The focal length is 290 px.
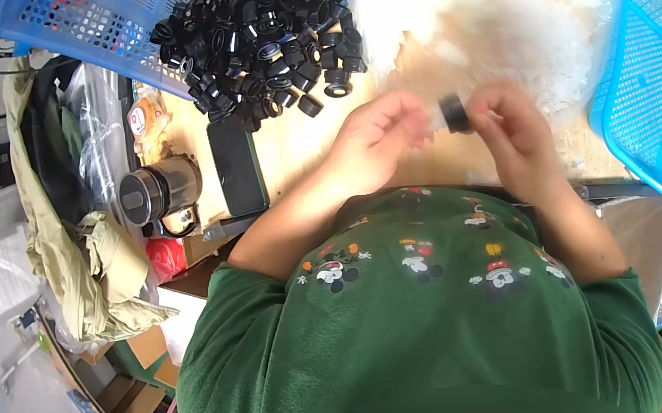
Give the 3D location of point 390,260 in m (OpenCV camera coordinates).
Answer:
(0.046, 0.042, 0.221)

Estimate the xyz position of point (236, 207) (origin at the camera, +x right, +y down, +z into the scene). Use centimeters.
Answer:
(-15.8, 0.0, 46.4)

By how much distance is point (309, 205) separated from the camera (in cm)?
28.4

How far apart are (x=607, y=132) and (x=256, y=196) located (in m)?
0.513

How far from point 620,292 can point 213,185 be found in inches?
23.57

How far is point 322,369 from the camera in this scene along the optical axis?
166mm

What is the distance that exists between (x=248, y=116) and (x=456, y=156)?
1.002ft

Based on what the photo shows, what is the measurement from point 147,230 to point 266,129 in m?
0.368

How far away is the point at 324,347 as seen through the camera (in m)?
0.177

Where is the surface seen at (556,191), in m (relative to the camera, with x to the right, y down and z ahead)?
(0.194, -0.017, 0.197)

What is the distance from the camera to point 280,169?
1.414 feet

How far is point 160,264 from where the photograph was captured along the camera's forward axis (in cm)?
55.3

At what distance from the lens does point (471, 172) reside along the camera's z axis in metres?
0.368

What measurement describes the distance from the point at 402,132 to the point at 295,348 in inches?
7.48

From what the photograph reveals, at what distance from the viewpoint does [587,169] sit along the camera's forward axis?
31.8 centimetres

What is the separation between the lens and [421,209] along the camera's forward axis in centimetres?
30.9

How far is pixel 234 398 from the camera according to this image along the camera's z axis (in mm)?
153
